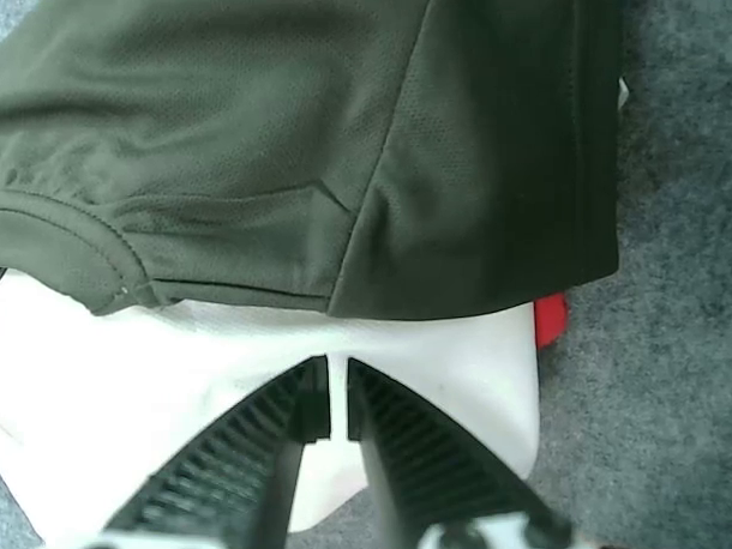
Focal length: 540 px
Input: Can you tell how far the spot at pixel column 333, row 490 is from the camera (centimetres)? Number only.
Output: 17.2
Input: From where this photo was taken, how far away is the spot at pixel column 613, row 48 (centimetres)? Number only.
Output: 16.6
Input: What's the length of the vector from the white shirt at pixel column 159, row 373 to the olive shirt at pixel column 313, row 146 (centimetres)? Number only.
Output: 7.9
Input: The spot at pixel column 425, row 255: more than 35 cm from the lens or not?
Output: No.
